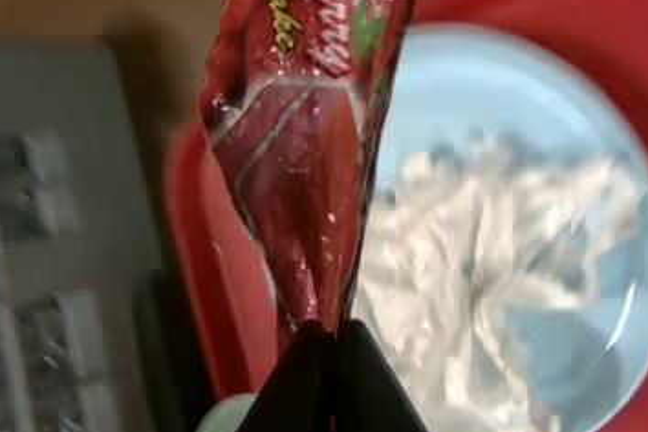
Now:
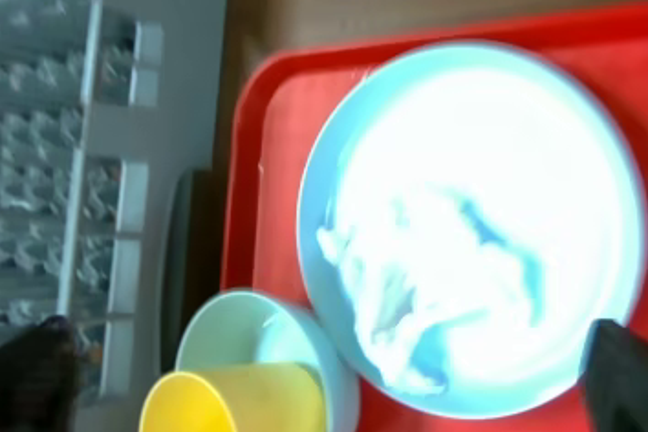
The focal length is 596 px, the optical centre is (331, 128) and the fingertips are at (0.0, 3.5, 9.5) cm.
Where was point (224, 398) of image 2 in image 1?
out of view
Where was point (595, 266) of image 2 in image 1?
[616, 234]
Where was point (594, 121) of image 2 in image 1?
[553, 78]
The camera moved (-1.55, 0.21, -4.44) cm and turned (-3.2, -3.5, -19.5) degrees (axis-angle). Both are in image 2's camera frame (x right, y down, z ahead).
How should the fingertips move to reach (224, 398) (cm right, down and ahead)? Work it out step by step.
Same point in image 1: out of view, so can't triangulate
Depth by eye ≈ 28.5 cm
Right of the camera = (x − centre x) × depth / focal length = (224 − 331) × 28.5 / 596 = -5.1 cm
Down from the camera = (y − centre y) × depth / focal length = (398 − 128) × 28.5 / 596 = 12.9 cm
From the fingertips = (right, down, depth) − fingertips = (-5.1, 12.9, 28.5) − (0.0, 3.5, 9.5) = (-5.1, 9.4, 19.0) cm
Between the fingers? no
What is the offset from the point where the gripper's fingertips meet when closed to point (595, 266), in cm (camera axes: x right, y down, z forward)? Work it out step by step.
Same point in image 1: (616, 234)
Lens distortion: small
Without the rotation = (616, 234) rotated by (3.2, 3.5, 19.5) degrees = (610, 300)
Parallax in y = 300 − 266 = 34 px
Pixels from centre = 300 − 128 = 172 px
Depth = (focal length × move down − pixels from centre × move ahead) / parallax = (596 × 0.21 − 172 × (-4.44)) / 34 = (125.16 − (-763.68)) / 34 = 888.84 / 34 = 26.1 cm
Right of the camera ≈ 11.7 cm
Down from the camera ≈ 6.1 cm
From the fingertips = (right, down, depth) − fingertips = (11.7, 6.1, 26.1) − (0.0, 3.5, 9.5) = (11.7, 2.6, 16.6) cm
Between the fingers? no
